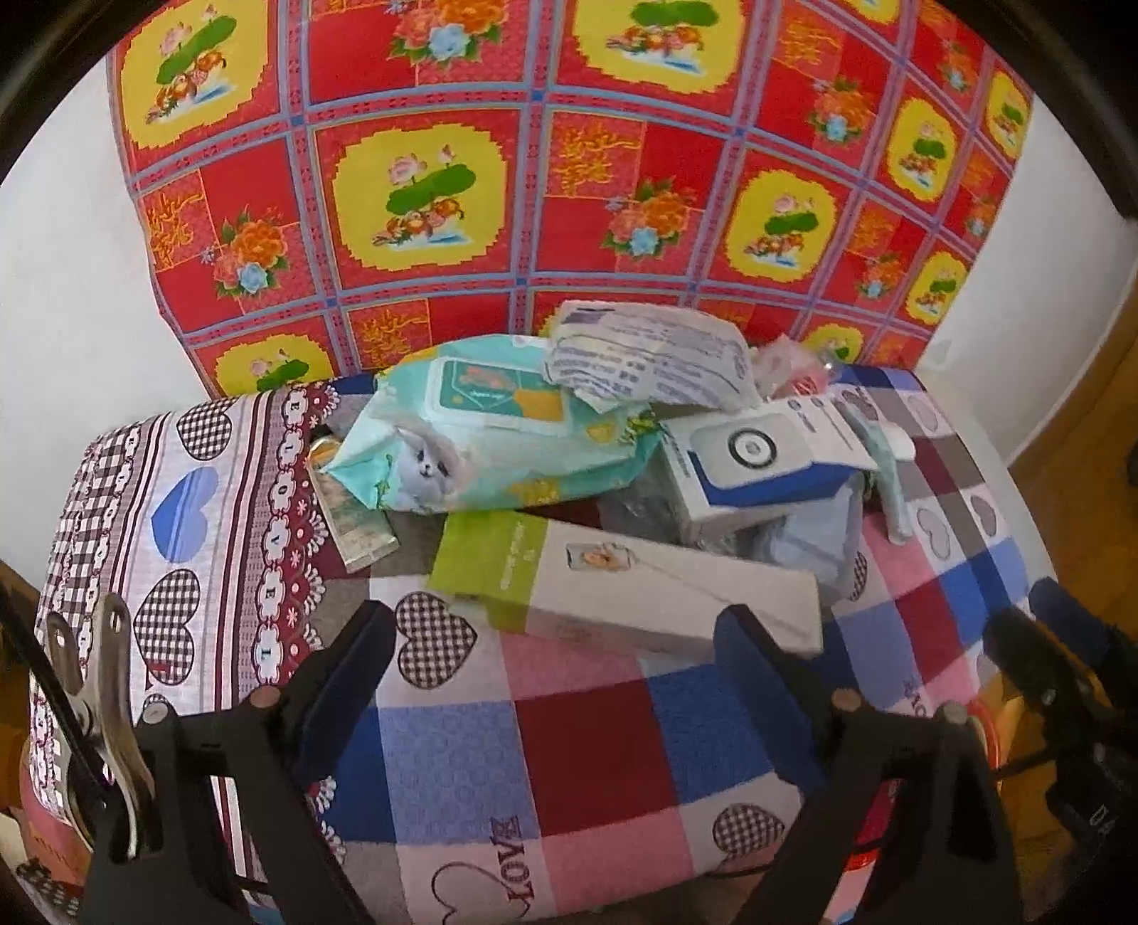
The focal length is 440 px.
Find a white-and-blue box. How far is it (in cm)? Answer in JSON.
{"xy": [753, 463], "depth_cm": 24.8}
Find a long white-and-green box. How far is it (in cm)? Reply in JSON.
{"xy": [625, 590], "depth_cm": 21.3}
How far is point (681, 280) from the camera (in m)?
0.328
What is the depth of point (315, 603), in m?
0.230
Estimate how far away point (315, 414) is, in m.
0.308
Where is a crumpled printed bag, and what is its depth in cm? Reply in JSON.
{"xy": [646, 356], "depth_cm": 24.2}
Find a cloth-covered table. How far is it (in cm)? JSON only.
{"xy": [583, 748], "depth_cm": 20.0}
